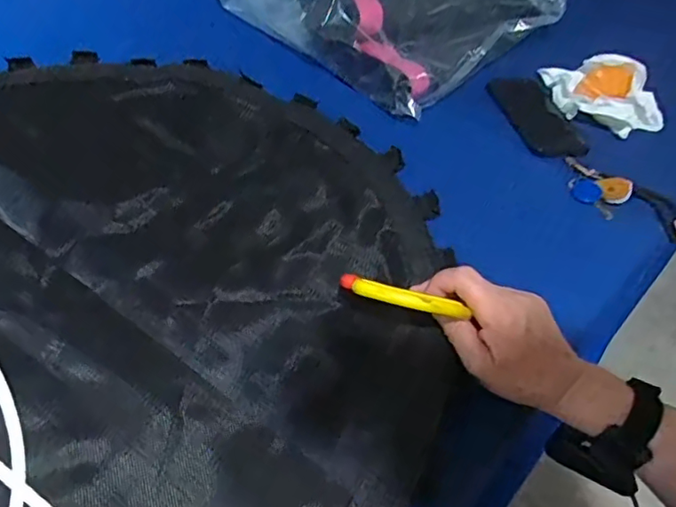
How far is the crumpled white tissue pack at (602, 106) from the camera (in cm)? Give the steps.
Endpoints: (539, 69), (663, 127)
Actual size: about 18.0 cm
Size in pixels = sqrt((663 - 539)^2 + (127 - 69)^2) = 137 px
Focal length: about 560 px
Depth = focal length * actual size / size in pixels = 560 * 18.0 / 137 = 73.6 cm
